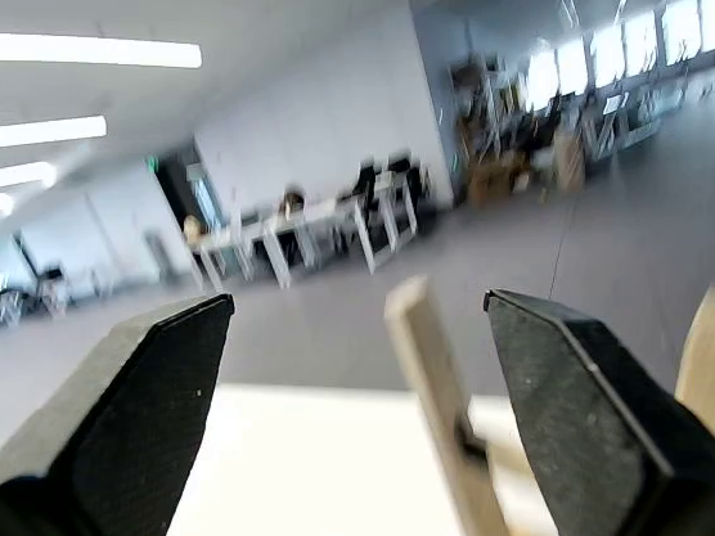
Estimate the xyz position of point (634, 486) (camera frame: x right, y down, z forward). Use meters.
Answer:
(0.037, 0.029, 0.051)

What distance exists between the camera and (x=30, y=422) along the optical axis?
55mm

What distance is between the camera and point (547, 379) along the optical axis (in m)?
0.071

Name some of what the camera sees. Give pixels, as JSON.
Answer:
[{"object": "leg", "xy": [436, 410]}]

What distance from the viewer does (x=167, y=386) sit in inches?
2.74

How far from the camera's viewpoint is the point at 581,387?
6.1 centimetres

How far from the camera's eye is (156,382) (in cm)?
6.6

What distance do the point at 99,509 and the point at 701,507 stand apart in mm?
78

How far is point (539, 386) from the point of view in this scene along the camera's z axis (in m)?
0.074

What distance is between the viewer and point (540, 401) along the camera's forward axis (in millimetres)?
73

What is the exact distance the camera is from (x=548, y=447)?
71 mm

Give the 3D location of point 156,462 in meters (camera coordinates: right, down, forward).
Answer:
(-0.034, 0.033, 0.065)
